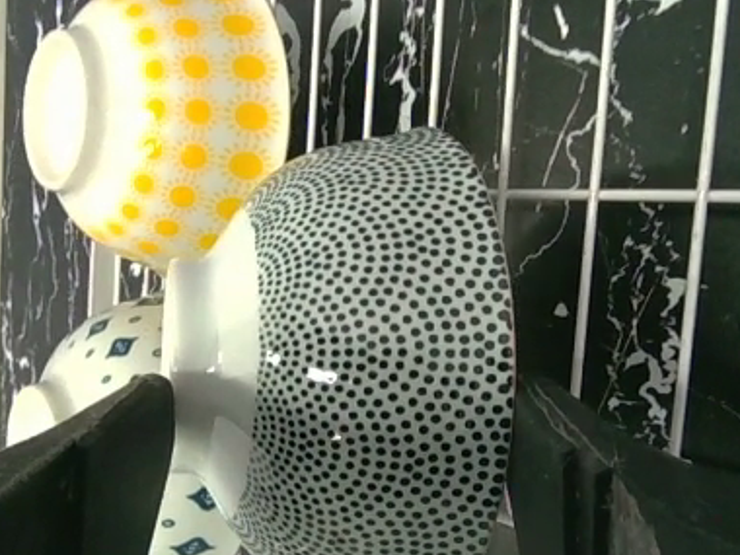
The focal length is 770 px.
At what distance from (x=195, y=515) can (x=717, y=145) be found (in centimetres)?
20.0

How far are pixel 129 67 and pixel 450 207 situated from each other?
5.79 inches

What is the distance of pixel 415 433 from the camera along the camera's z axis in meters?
0.134

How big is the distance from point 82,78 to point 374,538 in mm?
182

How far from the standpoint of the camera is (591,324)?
228 millimetres

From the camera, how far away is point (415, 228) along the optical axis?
0.460 feet

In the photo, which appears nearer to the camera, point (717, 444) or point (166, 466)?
point (166, 466)

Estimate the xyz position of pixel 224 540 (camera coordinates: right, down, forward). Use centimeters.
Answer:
(-5.2, 9.4, 27.0)

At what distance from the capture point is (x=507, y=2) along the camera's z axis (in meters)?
0.251

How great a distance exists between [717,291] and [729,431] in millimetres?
37

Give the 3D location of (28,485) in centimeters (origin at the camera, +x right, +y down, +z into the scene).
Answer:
(-3.9, 2.4, 8.7)

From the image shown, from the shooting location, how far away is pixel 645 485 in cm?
8.7

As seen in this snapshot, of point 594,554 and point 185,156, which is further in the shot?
point 185,156

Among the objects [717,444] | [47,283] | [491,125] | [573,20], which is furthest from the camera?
[47,283]

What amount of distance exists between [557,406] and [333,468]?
0.043 meters

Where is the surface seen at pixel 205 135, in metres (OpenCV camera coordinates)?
(-0.053, -0.045, 0.248)

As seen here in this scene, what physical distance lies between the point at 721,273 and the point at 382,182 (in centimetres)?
10.5

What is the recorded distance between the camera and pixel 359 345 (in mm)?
134

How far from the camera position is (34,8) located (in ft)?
1.756

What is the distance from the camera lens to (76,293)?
48.7 cm

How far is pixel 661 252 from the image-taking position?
0.213 meters

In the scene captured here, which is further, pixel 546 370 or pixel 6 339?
pixel 6 339

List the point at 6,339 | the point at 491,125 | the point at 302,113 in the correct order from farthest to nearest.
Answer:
the point at 6,339, the point at 302,113, the point at 491,125
